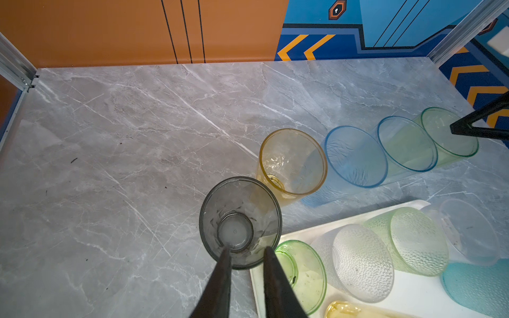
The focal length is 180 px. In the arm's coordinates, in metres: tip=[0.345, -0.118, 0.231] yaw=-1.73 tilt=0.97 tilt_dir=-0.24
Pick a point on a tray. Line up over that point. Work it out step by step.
Tray: at (417, 297)
Going straight down, the gripper lands at: (229, 260)
Error right in the picture ≈ 0.306 m
Error up in the picture ≈ -0.051 m
Picture right, in the arm's axes = (cos(yaw), sin(yaw)) = (cos(-1.73), sin(-1.73)) = (-0.159, -0.987)
Picture up, in the arm's axes = (-sin(yaw), cos(yaw)) = (0.987, -0.159)
Move = error right × picture right + error up × picture up = 0.306 × (-0.159, -0.987) + (-0.051) × (0.987, -0.159) = (-0.099, -0.294) m
Target = tip + move = (0.345, -0.118) + (-0.099, -0.294) = (0.246, -0.412) m
Length of the move = √((-0.099)² + (-0.294)²) = 0.310 m
Lined up already (within 0.02 m)? 0.310 ≥ 0.02, so no
